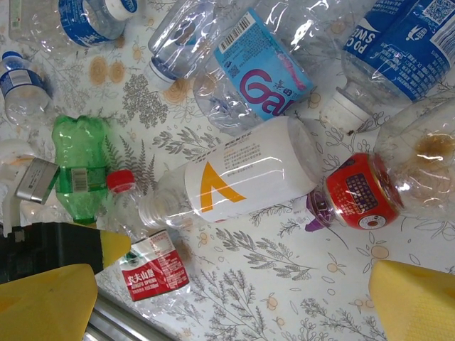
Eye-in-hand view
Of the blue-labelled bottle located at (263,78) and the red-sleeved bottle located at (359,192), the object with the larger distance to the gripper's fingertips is the blue-labelled bottle.
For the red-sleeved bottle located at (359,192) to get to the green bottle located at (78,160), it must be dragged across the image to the left.
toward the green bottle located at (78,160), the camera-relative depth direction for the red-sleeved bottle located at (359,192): farther
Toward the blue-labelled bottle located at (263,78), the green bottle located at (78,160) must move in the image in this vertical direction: up.
